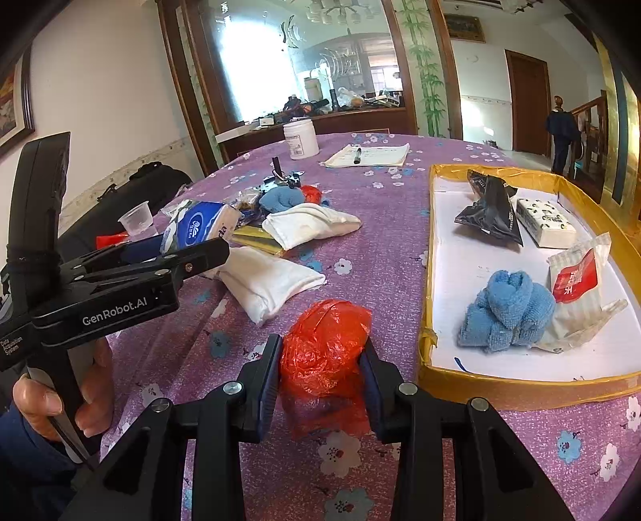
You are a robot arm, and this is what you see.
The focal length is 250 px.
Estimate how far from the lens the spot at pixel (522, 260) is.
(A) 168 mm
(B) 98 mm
A
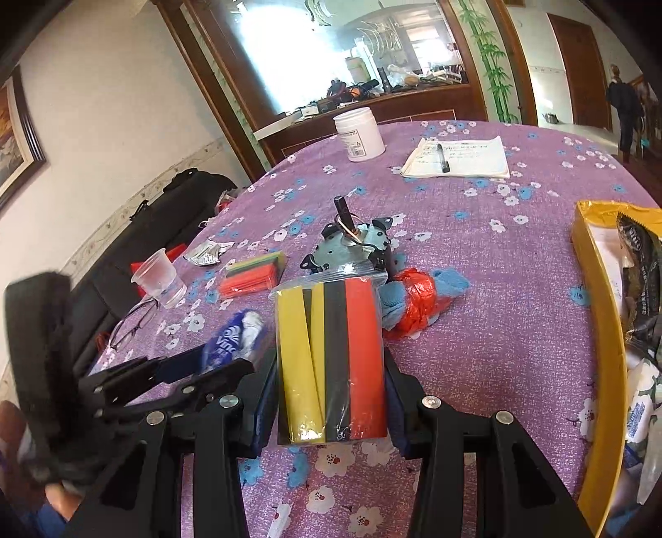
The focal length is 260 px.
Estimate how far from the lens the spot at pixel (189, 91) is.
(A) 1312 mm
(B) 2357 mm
A
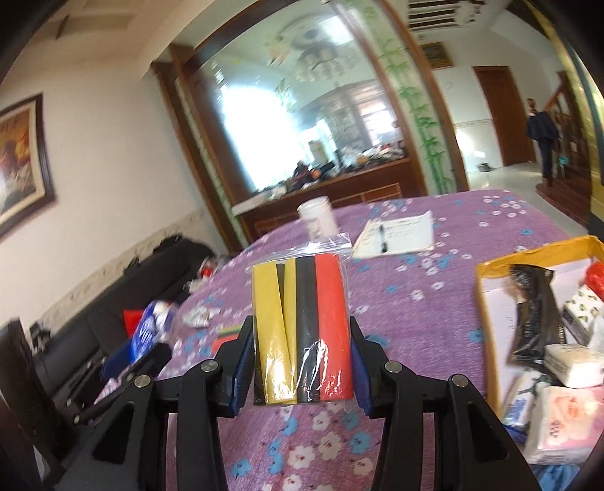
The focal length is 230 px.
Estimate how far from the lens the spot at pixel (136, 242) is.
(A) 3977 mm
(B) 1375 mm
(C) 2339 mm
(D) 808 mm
B
